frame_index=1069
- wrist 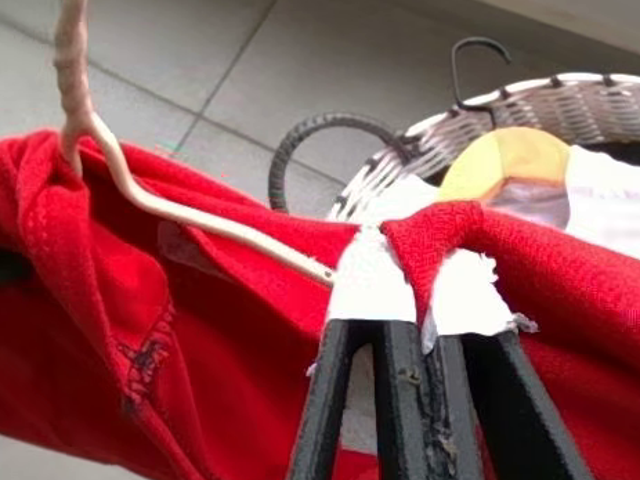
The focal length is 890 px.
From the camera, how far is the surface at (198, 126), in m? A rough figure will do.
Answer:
About 1.26 meters.
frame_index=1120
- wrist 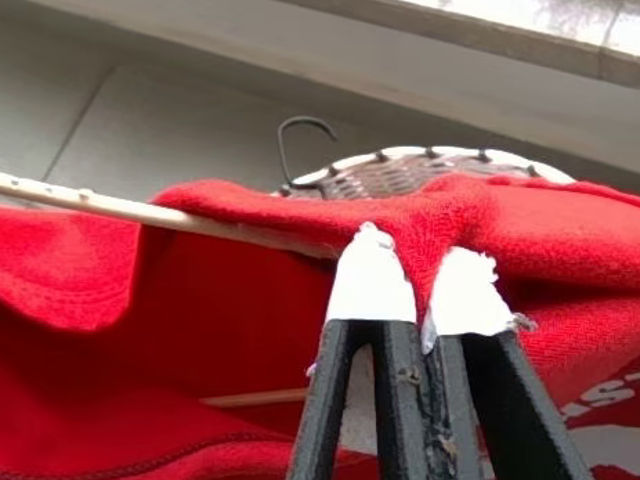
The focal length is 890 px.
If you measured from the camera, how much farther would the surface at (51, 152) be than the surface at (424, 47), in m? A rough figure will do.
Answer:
About 0.35 meters.
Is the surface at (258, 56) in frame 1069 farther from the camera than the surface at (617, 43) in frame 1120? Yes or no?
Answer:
Yes.
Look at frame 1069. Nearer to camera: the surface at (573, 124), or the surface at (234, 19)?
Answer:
The surface at (573, 124).
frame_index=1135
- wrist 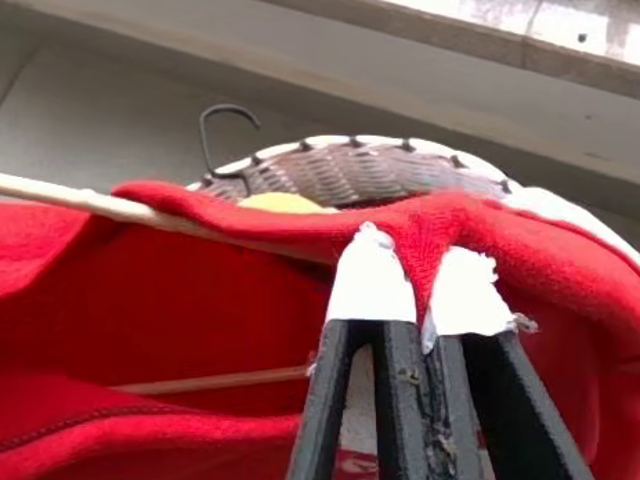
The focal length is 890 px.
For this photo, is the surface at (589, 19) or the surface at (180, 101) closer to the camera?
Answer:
The surface at (589, 19).
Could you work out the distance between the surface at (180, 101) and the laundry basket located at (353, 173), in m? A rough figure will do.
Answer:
About 0.50 meters.
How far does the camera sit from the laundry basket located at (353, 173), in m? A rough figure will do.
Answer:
About 0.70 meters.
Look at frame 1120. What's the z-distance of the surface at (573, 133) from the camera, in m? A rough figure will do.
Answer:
About 0.91 meters.
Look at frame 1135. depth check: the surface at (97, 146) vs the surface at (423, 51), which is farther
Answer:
The surface at (97, 146).
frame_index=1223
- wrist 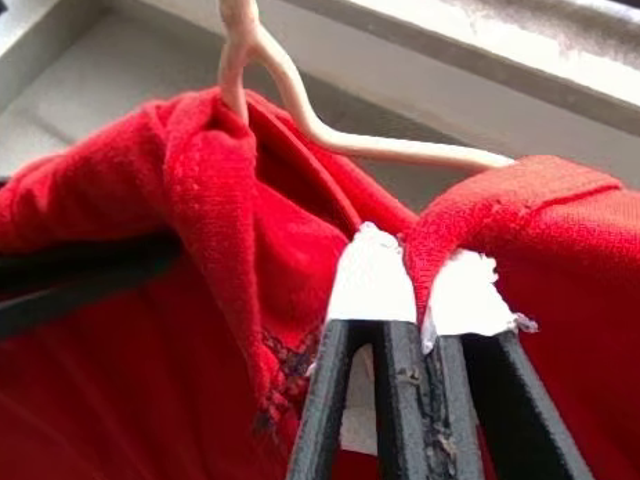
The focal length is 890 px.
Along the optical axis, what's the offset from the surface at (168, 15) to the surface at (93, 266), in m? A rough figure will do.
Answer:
About -1.31 meters.
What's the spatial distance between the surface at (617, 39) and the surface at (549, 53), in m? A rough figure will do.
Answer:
About 0.07 meters.
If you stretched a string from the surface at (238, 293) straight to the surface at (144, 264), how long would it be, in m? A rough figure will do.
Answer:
About 0.06 meters.
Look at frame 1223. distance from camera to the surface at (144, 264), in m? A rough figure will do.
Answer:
About 0.22 meters.
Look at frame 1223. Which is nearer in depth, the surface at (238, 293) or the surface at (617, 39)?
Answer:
The surface at (238, 293).
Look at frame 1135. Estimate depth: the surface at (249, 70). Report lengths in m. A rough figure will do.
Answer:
About 1.05 meters.
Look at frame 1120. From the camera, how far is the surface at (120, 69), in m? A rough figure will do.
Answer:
About 1.27 meters.
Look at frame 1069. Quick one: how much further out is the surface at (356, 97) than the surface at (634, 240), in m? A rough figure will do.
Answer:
About 0.54 meters.
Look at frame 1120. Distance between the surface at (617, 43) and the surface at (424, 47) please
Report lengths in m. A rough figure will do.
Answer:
About 0.20 meters.
